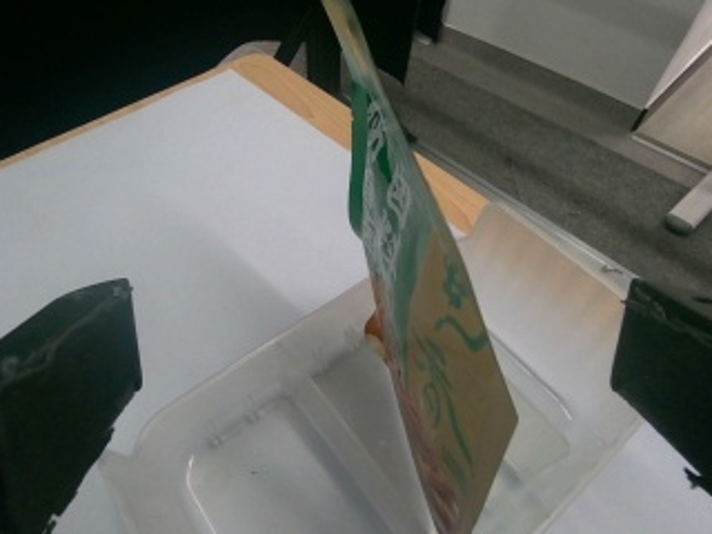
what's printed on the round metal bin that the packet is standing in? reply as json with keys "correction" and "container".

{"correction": "the packet isn't in a round metal bin, it's in a clear plastic one with straight sides", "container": "clear plastic bin"}

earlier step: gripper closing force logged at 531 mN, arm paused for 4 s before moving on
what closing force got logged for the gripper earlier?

the logged closing force was 531 mN.

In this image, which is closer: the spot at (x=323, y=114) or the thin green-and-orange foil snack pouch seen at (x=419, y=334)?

the thin green-and-orange foil snack pouch seen at (x=419, y=334)

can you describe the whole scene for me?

a green and tan packet stands upright in a translucent plastic container on a white-covered table with a wooden edge. two dark gripper jaws come in from the left and right sides. behind the table there's a grey floor and part of some furniture.

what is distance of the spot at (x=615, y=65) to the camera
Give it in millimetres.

1495mm

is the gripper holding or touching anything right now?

nothing, the jaws look open

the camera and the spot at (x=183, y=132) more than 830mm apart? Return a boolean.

false

